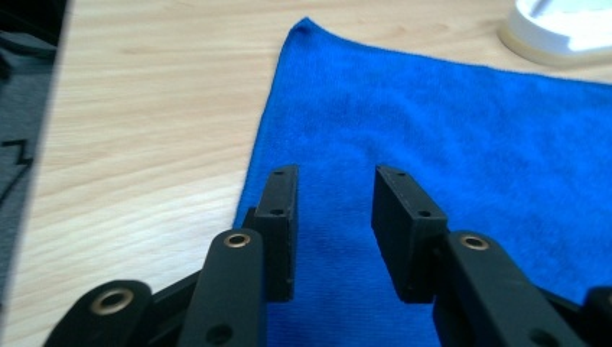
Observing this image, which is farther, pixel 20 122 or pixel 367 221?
pixel 20 122

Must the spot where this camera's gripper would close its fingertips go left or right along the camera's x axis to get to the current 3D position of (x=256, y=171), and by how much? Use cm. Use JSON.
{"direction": "left", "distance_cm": 3.6}

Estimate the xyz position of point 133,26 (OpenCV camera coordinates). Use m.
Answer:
(-0.129, -0.110, 0.232)

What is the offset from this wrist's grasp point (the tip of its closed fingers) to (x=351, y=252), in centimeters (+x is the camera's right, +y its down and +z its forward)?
(1.0, 2.7, 2.4)

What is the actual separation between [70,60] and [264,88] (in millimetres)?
130

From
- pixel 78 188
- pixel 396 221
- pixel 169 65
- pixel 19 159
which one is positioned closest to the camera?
pixel 396 221

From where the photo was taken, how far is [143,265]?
0.134m

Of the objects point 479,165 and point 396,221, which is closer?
point 396,221

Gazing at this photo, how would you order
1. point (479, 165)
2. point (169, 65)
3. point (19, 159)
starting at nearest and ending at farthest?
1. point (479, 165)
2. point (169, 65)
3. point (19, 159)

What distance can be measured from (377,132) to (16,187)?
1.111 metres

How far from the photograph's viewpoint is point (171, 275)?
133 millimetres

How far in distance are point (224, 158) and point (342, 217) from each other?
0.072 m

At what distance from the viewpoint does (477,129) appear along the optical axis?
0.203 metres

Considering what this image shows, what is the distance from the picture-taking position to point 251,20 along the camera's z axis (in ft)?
0.821

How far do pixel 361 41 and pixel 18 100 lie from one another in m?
1.321

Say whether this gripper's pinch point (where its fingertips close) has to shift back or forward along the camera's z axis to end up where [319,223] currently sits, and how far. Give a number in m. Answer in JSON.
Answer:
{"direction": "forward", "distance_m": 0.036}

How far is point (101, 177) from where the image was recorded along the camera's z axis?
0.516 feet

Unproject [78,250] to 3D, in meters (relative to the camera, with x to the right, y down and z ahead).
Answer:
(-0.099, 0.033, 0.135)

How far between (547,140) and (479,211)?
82 millimetres

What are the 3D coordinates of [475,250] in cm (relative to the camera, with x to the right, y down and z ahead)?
(3.6, 1.6, 6.5)

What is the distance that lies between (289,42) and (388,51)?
0.077 m

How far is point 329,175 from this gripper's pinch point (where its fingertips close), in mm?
58

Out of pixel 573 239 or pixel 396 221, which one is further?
pixel 573 239

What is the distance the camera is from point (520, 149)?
19.6cm

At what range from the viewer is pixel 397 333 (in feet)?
0.400

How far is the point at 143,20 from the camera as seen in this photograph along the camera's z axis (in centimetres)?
23.8

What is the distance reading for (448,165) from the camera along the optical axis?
18.4cm
